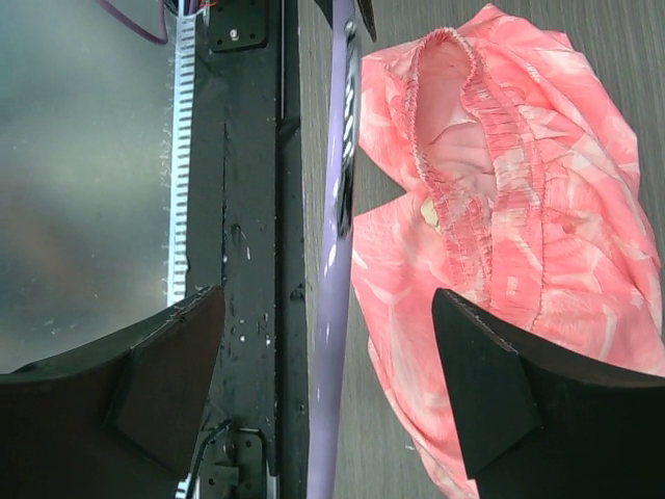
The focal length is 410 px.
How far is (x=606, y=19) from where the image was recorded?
0.366 m

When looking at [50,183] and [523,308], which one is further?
[50,183]

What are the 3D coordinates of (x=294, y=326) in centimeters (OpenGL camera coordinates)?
(-4.1, -8.0, -41.9)

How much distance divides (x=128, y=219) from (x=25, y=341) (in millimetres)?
202

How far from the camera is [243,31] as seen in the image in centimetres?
45.1

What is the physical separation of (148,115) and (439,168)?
345 millimetres

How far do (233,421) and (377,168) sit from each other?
29.5 cm

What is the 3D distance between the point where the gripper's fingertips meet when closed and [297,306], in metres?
0.279

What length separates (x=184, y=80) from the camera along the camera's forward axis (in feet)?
1.543

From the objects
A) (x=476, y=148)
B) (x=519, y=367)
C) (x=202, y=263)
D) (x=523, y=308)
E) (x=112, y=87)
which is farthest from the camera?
(x=112, y=87)

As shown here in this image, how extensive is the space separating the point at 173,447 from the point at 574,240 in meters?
0.333

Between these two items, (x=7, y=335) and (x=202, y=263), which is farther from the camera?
(x=7, y=335)

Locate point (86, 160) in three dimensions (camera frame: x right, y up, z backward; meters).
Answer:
(-0.304, 0.108, -0.495)

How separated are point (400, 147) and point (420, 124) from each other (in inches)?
1.07

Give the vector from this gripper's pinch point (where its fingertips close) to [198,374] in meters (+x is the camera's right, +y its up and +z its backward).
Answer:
(-0.038, -0.020, 0.027)

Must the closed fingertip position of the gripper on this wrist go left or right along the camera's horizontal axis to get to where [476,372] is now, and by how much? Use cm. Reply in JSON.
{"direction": "right", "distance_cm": 3.9}

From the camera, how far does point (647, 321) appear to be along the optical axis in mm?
301

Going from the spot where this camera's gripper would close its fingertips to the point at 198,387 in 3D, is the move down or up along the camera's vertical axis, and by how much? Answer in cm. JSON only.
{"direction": "down", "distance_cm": 2.4}

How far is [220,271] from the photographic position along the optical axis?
433 millimetres

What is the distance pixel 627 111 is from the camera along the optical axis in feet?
1.165

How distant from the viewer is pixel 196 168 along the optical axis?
453 mm

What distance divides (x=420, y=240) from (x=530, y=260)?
0.092 m

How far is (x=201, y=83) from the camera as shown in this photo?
464 mm

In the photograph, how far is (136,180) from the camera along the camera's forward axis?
0.473 metres

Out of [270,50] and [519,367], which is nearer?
[519,367]

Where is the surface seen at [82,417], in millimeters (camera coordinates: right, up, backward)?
(-41, -28, -66)

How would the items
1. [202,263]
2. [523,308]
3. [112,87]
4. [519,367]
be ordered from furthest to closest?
[112,87]
[202,263]
[523,308]
[519,367]
